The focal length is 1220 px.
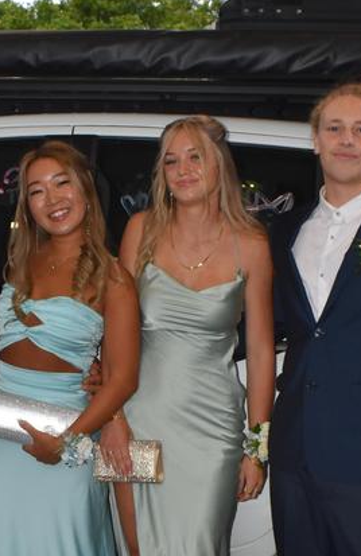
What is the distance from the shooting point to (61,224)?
341 centimetres

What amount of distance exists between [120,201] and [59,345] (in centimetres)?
80

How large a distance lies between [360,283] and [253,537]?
1064mm

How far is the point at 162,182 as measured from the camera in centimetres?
354

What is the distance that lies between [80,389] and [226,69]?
110 cm

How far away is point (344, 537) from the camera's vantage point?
3.35 metres

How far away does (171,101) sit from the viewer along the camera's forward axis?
4521mm

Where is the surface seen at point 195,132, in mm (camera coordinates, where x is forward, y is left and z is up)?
(3446, -41, 400)

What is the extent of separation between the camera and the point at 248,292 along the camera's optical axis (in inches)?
138

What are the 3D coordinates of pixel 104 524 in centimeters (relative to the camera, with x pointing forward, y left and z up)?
(354, 22, -72)

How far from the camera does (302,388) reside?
339cm

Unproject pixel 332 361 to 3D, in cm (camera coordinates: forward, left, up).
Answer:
(333, -41, -23)

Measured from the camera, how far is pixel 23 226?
11.5ft

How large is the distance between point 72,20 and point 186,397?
31495 millimetres

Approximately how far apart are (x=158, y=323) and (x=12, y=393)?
46cm

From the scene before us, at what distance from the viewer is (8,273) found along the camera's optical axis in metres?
3.54

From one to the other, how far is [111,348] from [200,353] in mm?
263

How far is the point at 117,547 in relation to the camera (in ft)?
12.0
